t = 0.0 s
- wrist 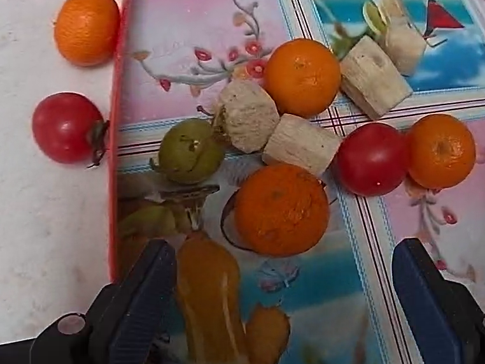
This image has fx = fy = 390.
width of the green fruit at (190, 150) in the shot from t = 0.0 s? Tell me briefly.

2.5 cm, roughly.

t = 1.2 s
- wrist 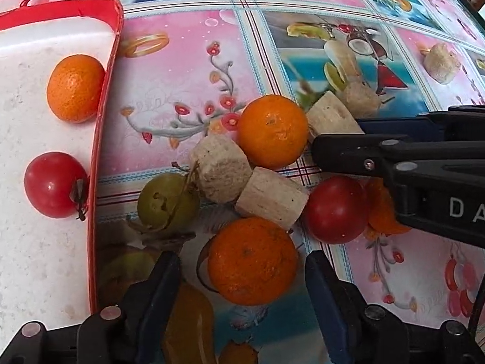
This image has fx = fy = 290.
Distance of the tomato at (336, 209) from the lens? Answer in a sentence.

It's about 12.0 cm away.

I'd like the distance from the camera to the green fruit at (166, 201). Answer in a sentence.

It's about 11.2 cm away.

